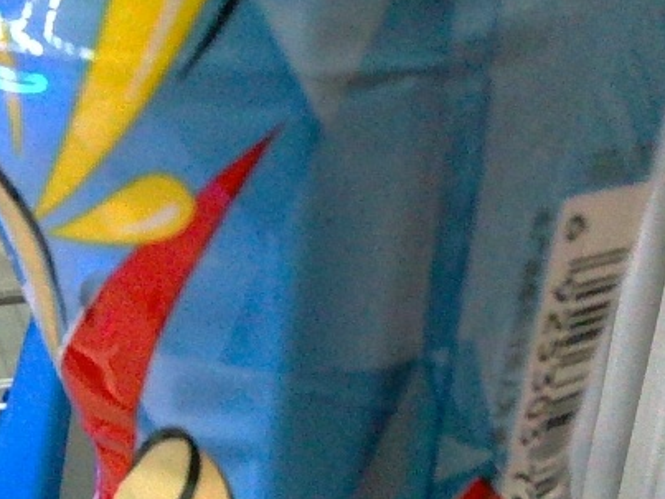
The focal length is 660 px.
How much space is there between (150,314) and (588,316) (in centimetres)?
4.2

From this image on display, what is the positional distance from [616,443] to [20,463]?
1.332ft

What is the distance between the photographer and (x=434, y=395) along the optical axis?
0.060 metres

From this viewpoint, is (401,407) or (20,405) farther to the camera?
(20,405)

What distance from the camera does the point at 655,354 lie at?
0.438 metres

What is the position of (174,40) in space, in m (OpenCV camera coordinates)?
(-0.012, -0.016, 0.051)

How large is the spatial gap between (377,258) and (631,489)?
50.5 centimetres

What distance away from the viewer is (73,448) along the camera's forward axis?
0.375m

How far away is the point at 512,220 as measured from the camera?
0.201 feet

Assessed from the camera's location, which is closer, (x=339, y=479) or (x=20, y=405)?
(x=339, y=479)

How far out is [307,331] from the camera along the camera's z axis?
0.183 feet

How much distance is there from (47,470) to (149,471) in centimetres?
32.8

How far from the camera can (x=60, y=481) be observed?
1.143 feet

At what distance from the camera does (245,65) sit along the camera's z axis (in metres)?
0.052

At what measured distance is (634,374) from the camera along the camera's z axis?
0.458 m

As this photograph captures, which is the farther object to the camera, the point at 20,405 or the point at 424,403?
the point at 20,405

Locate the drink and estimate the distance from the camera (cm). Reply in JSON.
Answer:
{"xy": [357, 303], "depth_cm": 5.6}

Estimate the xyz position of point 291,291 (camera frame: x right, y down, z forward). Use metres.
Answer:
(-0.004, 0.004, 0.055)
